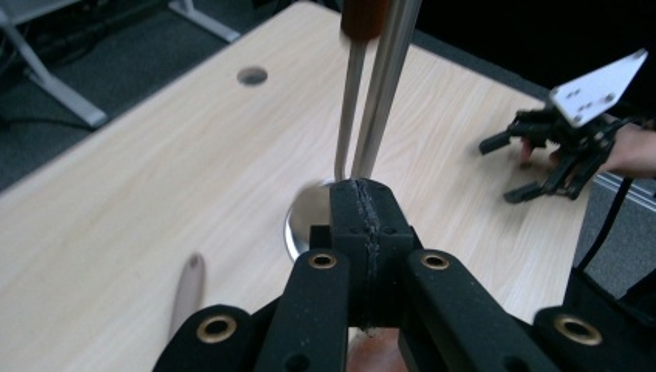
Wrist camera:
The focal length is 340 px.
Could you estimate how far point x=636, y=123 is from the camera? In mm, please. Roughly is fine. 387 millimetres
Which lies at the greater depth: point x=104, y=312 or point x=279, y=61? point x=279, y=61
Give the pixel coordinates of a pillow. I can't tell, because I don't see any pillow.
